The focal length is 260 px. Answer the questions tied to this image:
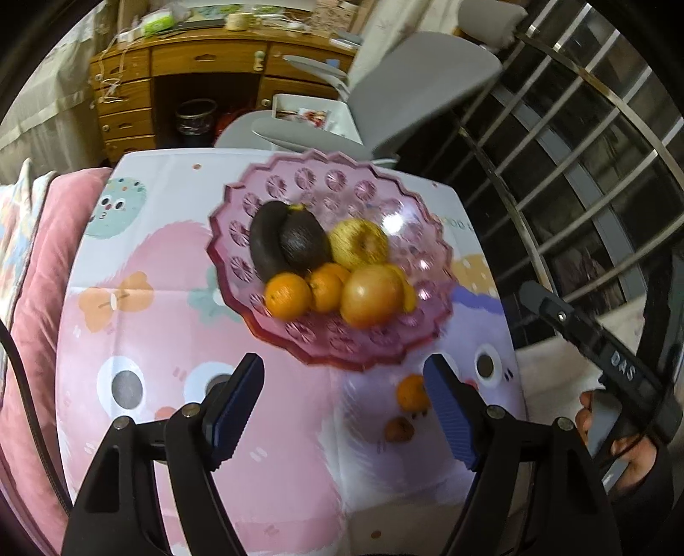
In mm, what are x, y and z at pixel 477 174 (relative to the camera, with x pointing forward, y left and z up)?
(590, -367, 312)

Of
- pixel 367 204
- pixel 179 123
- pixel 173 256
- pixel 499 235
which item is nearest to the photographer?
pixel 173 256

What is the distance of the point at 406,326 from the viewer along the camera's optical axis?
0.266 meters

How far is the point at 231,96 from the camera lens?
3.529 feet

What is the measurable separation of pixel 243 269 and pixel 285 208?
93mm

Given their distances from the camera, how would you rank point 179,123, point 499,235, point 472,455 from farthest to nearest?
point 179,123 → point 499,235 → point 472,455

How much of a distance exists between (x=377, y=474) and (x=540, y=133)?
2.315 ft

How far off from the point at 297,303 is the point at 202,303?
0.119 metres

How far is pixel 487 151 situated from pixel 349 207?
503 millimetres

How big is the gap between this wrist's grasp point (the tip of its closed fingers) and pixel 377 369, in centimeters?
17.4

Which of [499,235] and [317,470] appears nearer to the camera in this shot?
[317,470]

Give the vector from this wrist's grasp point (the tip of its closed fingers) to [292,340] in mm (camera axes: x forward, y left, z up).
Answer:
(77, 39, -5)

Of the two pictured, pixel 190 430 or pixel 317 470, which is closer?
pixel 190 430

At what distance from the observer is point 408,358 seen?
308mm

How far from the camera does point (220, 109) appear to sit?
1.104 meters

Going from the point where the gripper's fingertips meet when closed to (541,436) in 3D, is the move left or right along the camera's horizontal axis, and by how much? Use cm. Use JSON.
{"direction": "right", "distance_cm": 6.7}

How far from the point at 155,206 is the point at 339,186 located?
0.259m

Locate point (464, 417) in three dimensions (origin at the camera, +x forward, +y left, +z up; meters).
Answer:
(0.073, -0.041, -0.042)

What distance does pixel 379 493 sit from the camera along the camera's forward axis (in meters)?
0.225

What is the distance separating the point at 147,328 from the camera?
224 millimetres

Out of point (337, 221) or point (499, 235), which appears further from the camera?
point (499, 235)

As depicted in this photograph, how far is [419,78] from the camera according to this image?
460mm

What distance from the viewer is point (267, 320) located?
214 mm

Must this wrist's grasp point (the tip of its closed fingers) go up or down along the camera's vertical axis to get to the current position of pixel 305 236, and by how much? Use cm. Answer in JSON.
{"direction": "up", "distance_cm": 9.1}

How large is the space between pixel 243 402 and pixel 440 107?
55.1 cm

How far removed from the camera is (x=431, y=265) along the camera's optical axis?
12.36 inches

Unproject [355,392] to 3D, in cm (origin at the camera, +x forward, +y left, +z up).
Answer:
(27.0, -1.6, -11.1)
